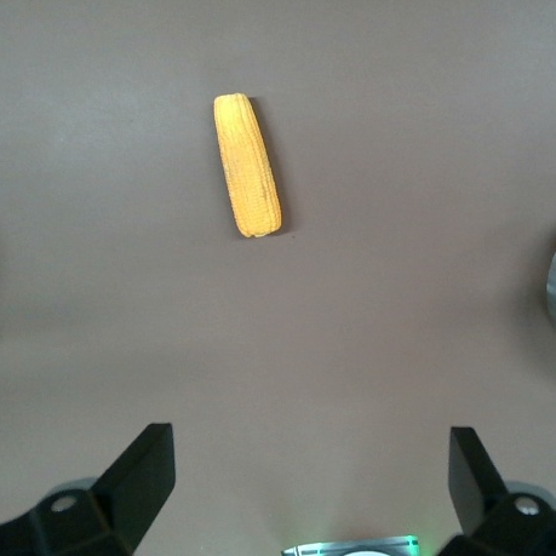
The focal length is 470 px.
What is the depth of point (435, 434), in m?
0.62
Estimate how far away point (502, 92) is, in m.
0.52
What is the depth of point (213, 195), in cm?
55.1
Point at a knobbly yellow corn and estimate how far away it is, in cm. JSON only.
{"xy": [251, 185], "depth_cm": 50.4}
